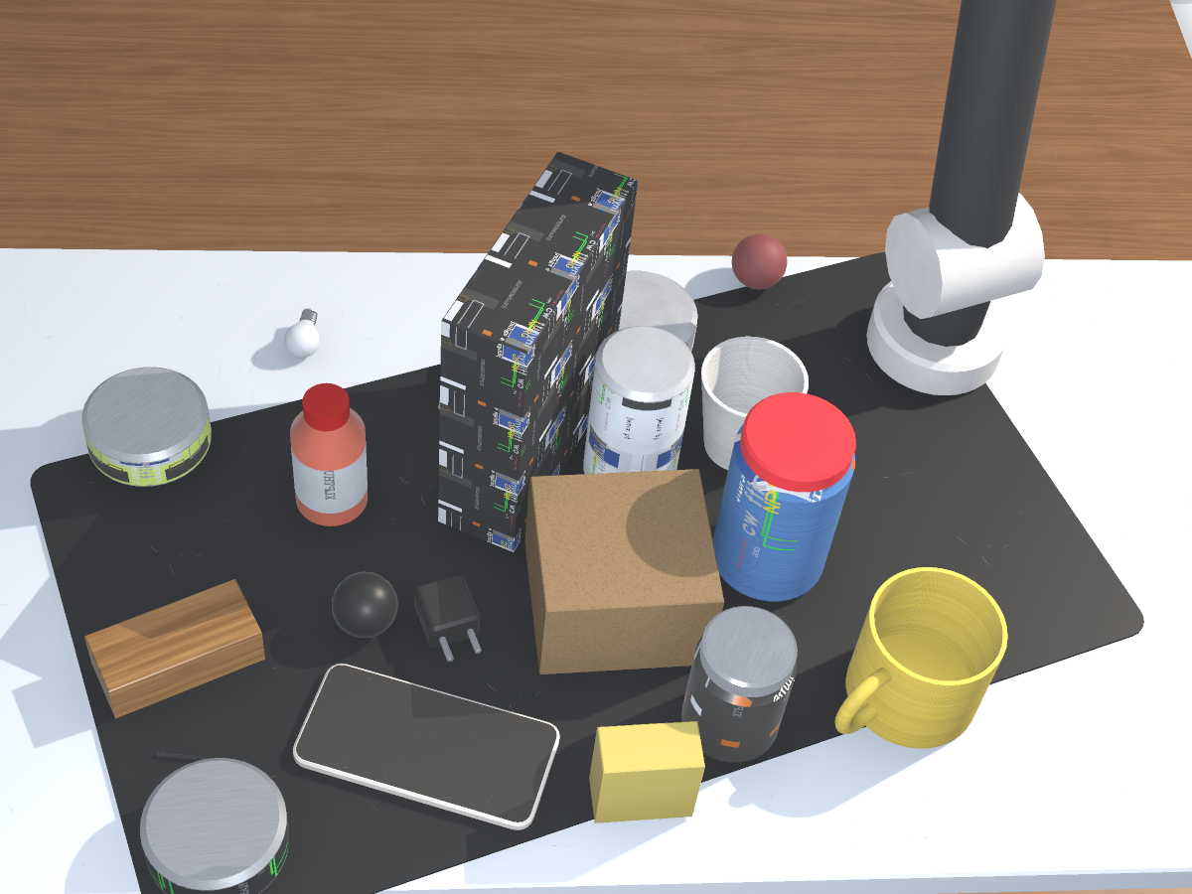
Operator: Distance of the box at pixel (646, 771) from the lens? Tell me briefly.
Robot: Depth: 3.5 feet.
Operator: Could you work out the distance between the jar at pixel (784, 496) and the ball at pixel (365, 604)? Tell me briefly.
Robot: Somewhere around 0.9 feet.
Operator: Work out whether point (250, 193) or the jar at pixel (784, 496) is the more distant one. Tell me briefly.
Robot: The more distant is point (250, 193).
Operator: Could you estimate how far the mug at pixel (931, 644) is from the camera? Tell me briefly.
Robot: About 4.0 feet.
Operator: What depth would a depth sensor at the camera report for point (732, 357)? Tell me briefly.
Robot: Roughly 4.2 feet.
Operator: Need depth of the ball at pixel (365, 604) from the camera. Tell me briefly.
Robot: Close to 3.8 feet.
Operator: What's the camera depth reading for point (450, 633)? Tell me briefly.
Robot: Roughly 3.9 feet.
